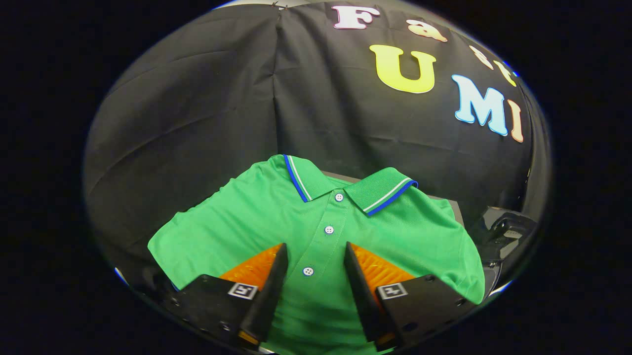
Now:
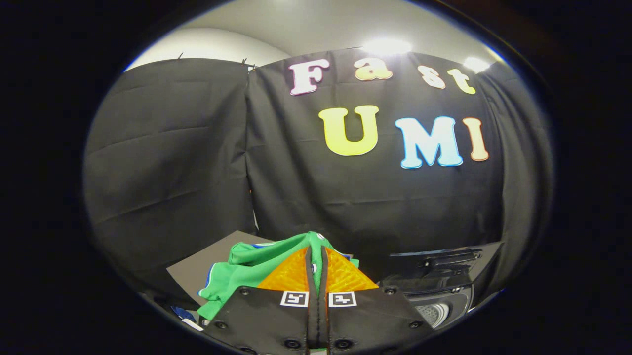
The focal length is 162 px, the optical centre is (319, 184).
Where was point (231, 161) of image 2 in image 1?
[255, 83]
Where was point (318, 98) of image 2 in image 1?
[368, 35]
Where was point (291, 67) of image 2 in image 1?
[334, 7]
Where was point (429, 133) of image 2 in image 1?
[483, 96]
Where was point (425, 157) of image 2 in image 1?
[478, 116]
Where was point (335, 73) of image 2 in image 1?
[386, 21]
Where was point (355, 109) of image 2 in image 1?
[412, 52]
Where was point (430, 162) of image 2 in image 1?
[482, 123]
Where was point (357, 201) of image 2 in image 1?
[405, 142]
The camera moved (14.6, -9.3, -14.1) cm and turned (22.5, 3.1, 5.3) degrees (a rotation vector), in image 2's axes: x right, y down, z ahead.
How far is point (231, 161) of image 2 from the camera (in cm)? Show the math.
Same point in image 1: (255, 83)
Lens distortion: too large to triangulate
Depth ≈ 80.0 cm
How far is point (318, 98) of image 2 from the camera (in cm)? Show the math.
Same point in image 1: (368, 35)
Lens distortion: too large to triangulate
Depth ≈ 84.3 cm
